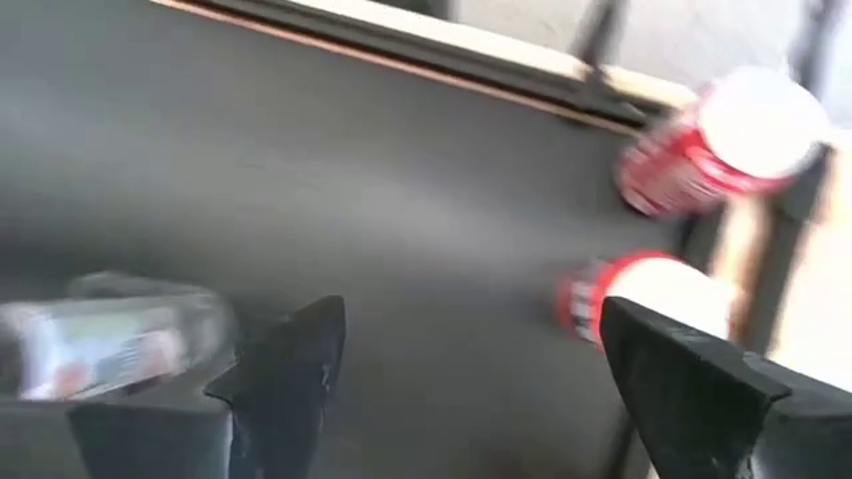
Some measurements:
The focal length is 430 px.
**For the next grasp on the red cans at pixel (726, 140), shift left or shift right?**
right

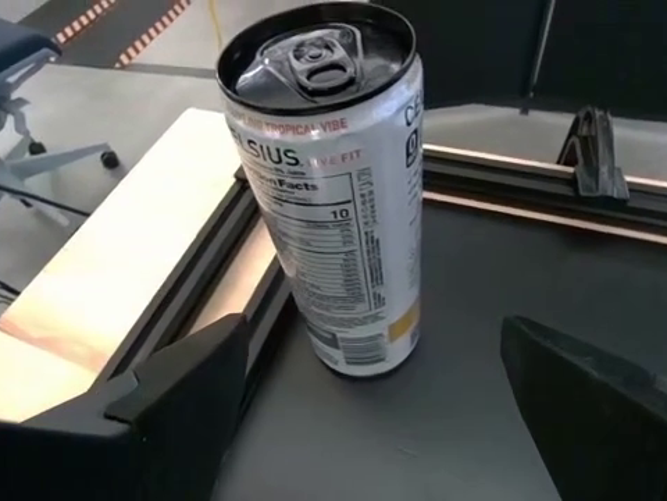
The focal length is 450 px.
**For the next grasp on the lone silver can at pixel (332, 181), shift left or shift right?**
left

